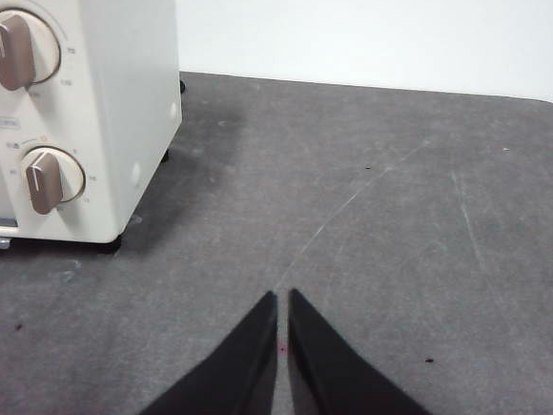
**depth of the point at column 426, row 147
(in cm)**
52.5 centimetres

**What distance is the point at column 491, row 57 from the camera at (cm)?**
67.0 centimetres

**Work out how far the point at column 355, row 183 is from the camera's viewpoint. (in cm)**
43.7 centimetres

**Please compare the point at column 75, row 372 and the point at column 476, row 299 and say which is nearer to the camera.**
the point at column 75, row 372

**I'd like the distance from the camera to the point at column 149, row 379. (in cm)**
23.8 centimetres

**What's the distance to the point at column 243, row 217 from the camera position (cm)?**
37.1 centimetres

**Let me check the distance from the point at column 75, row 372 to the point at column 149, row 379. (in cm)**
4.0 centimetres

